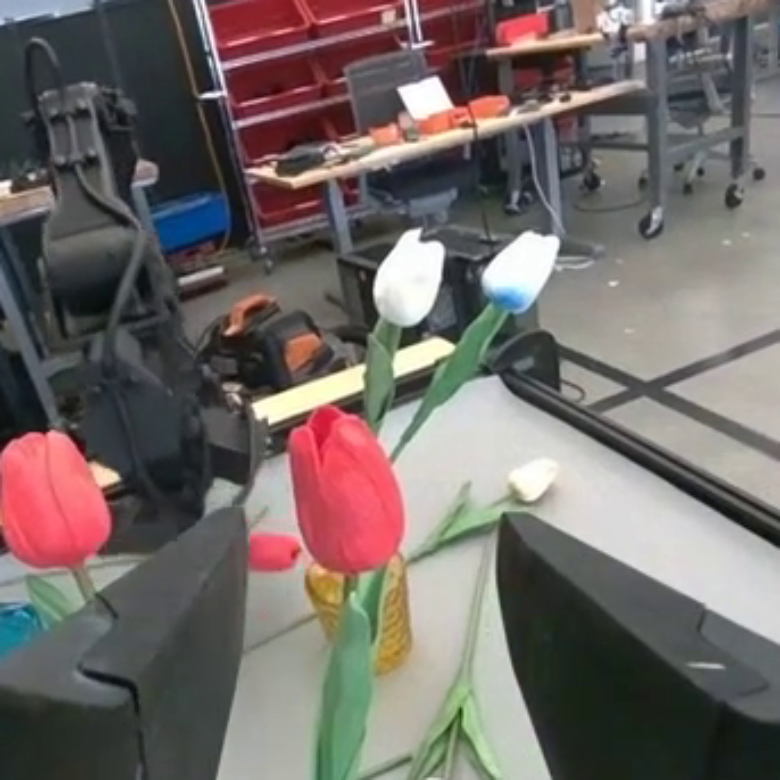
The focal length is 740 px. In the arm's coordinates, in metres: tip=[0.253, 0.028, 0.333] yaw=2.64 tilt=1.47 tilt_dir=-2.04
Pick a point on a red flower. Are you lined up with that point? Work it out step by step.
Red flower: pixel (346, 492)
Spot straight below the gripper: below the image
Error right in the image ≈ -0.012 m
Error up in the image ≈ 0.071 m
Image right, in the arm's axes = (cos(yaw), sin(yaw)) = (cos(2.64), sin(2.64)) = (-0.877, 0.481)
Image up, in the arm's axes = (-sin(yaw), cos(yaw)) = (-0.481, -0.877)
Move = error right * image right + error up * image up = -0.012 * (-0.877, 0.481) + 0.071 * (-0.481, -0.877) = (-0.024, -0.068) m
Goal = tip + move = (0.253, 0.028) + (-0.024, -0.068) = (0.229, -0.040) m
Length of the move = sqrt((-0.024)^2 + (-0.068)^2) = 0.072 m
Lined up (within 0.02 m)? 0.072 >= 0.02, so no
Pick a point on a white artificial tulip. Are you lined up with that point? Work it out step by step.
White artificial tulip: pixel (408, 276)
Spot straight below the gripper: below the image
Error right in the image ≈ 0.026 m
Error up in the image ≈ 0.263 m
Image right, in the arm's axes = (cos(yaw), sin(yaw)) = (cos(2.64), sin(2.64)) = (-0.877, 0.481)
Image up, in the arm's axes = (-sin(yaw), cos(yaw)) = (-0.481, -0.877)
Move = error right * image right + error up * image up = 0.026 * (-0.877, 0.481) + 0.263 * (-0.481, -0.877) = (-0.149, -0.218) m
Goal = tip + move = (0.253, 0.028) + (-0.149, -0.218) = (0.104, -0.190) m
Length of the move = sqrt((-0.149)^2 + (-0.218)^2) = 0.264 m
Lined up (within 0.02 m)? 0.264 >= 0.02, so no
